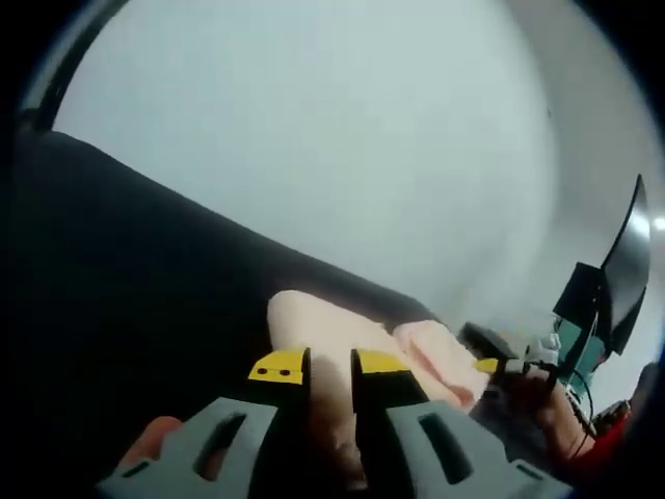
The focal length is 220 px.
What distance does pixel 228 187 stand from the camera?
355mm

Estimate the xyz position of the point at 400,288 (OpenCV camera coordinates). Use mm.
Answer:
(199, 118, 668)

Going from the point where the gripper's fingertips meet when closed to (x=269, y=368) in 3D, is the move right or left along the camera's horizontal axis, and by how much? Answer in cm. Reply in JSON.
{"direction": "left", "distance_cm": 2.8}

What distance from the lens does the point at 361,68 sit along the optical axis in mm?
335

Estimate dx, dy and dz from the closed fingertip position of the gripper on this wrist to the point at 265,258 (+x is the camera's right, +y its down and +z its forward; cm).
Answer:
(-10.7, -3.9, 19.9)

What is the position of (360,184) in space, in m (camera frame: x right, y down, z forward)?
(0.049, -0.143, 0.459)

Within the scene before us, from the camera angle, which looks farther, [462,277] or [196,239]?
[462,277]

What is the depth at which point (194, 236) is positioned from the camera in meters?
0.244

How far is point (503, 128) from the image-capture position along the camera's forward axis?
1.869 feet

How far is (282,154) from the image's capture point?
0.369 m

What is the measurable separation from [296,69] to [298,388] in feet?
1.474

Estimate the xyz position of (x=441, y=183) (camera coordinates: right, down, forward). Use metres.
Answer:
(0.291, -0.189, 0.550)

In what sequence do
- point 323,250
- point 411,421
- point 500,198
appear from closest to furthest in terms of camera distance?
1. point 411,421
2. point 323,250
3. point 500,198

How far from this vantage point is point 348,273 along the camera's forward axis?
0.533 metres

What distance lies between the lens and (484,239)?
77.2cm

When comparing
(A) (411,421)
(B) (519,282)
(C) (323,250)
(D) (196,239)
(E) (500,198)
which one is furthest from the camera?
(B) (519,282)

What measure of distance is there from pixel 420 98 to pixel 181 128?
518mm

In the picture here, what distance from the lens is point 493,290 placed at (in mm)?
1060

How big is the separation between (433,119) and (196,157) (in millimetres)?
545

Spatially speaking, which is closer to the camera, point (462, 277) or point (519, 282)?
point (462, 277)

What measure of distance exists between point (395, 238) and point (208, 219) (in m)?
0.444

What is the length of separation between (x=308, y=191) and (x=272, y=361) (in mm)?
372

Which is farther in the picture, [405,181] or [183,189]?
[405,181]

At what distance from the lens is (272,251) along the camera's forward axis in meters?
0.368

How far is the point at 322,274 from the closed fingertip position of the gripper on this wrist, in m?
0.292

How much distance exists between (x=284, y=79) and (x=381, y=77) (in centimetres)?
21.1

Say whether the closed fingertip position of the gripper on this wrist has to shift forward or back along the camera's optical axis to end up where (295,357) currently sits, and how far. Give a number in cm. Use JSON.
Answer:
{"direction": "back", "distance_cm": 2.6}
